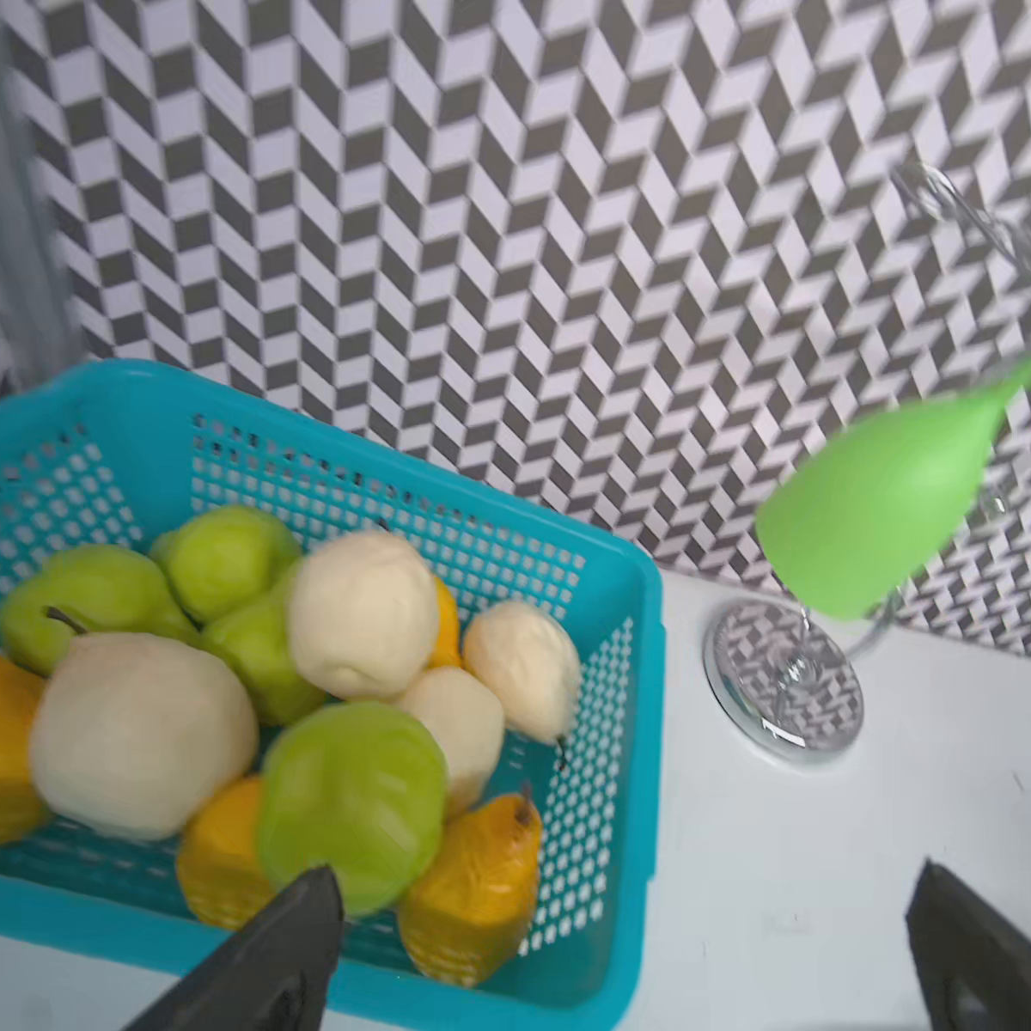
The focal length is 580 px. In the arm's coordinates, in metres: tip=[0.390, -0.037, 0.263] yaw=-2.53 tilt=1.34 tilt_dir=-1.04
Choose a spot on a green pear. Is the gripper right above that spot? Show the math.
Green pear: pixel (353, 804)
Spot straight below the gripper: below the picture
Error right in the picture ≈ -0.041 m
Error up in the picture ≈ 0.062 m
Picture right, in the arm's axes = (cos(yaw), sin(yaw)) = (cos(-2.53), sin(-2.53)) = (-0.819, -0.574)
Picture up, in the arm's axes = (-sin(yaw), cos(yaw)) = (0.574, -0.819)
Move = error right * picture right + error up * picture up = -0.041 * (-0.819, -0.574) + 0.062 * (0.574, -0.819) = (0.069, -0.027) m
Goal = tip + move = (0.390, -0.037) + (0.069, -0.027) = (0.459, -0.064) m
Distance to move = sqrt(0.069^2 + (-0.027)^2) = 0.074 m
Lined up (within 0.02 m)? 0.074 >= 0.02, so no
